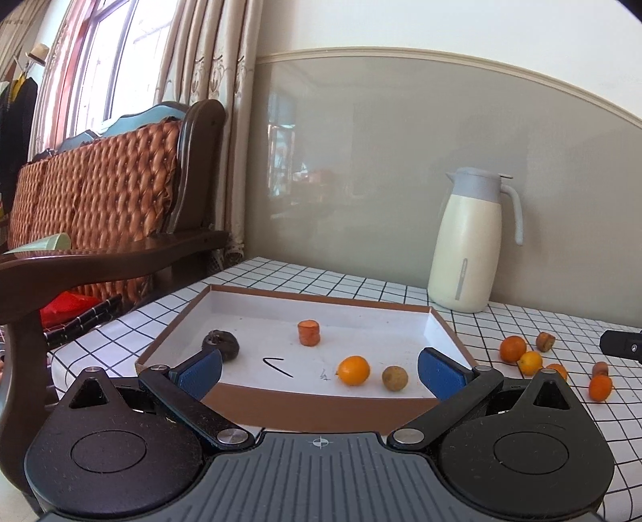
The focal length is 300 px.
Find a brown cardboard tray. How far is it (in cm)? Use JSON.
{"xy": [321, 410], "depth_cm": 22.6}
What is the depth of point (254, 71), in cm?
66.7
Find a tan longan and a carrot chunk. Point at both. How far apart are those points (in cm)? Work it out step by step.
Tan longan: pixel (394, 378), depth ≈ 29.3 cm
Carrot chunk: pixel (309, 332), depth ≈ 37.0 cm
Gap across the image ≈ 9.7 cm
Depth gap = 37.0 − 29.3 = 7.7 cm
Total distance = √(gap across the image² + depth gap²) = √(9.7² + 7.7²) = 12.4 cm
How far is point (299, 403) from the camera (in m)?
0.22
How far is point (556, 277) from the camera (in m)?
0.56
